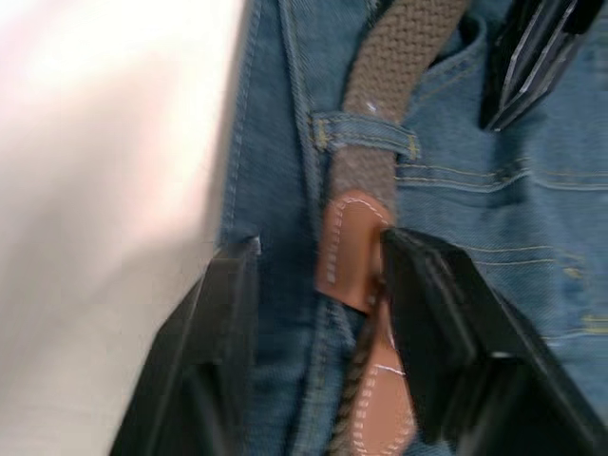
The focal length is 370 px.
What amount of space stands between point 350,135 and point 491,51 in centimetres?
9.6

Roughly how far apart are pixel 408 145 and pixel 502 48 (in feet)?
0.23

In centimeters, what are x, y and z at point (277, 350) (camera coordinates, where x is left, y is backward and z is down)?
(0.7, -10.4, 3.5)

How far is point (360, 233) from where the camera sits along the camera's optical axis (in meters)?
0.11

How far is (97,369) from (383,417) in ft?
0.25

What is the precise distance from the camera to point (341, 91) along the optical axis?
12.7 centimetres

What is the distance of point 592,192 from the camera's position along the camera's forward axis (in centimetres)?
18.8

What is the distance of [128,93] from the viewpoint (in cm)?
11.1

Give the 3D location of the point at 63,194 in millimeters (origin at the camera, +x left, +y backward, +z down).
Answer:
(66, -101, -8)

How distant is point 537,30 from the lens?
15.1 cm

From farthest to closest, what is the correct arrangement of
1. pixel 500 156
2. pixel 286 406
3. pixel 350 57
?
pixel 500 156 → pixel 350 57 → pixel 286 406

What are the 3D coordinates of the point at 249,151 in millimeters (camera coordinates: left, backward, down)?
(17, -114, -22)

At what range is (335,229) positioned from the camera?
4.09 inches

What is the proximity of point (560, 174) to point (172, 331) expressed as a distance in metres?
0.19

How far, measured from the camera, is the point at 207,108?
0.12 metres

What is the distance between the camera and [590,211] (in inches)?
7.20

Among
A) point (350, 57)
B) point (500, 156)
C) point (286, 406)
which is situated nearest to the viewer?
point (286, 406)

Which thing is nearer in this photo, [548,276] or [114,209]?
[114,209]

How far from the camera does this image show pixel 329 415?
100 mm

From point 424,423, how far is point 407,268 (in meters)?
0.03

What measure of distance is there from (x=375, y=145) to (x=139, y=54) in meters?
0.08

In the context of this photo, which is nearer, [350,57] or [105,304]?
[105,304]
